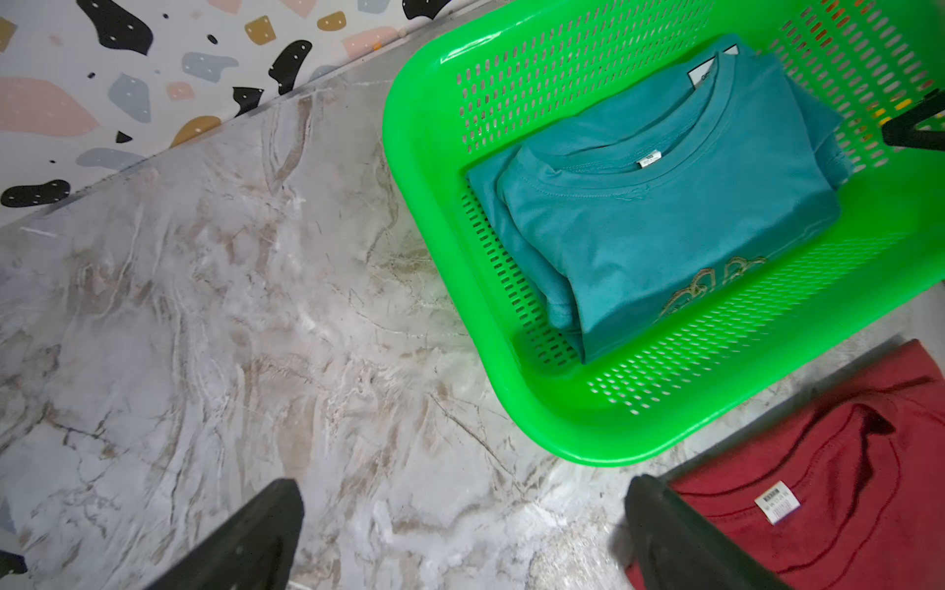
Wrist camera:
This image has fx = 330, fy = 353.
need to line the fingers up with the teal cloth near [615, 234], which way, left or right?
Easy: right.
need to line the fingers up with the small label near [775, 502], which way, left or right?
Easy: right.
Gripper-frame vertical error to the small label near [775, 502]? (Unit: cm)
The gripper should go 15.0 cm down.
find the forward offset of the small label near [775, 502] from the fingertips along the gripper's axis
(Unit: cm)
Close to 9.6 cm.
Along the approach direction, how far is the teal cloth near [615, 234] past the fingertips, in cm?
The teal cloth near [615, 234]: 19.0 cm.
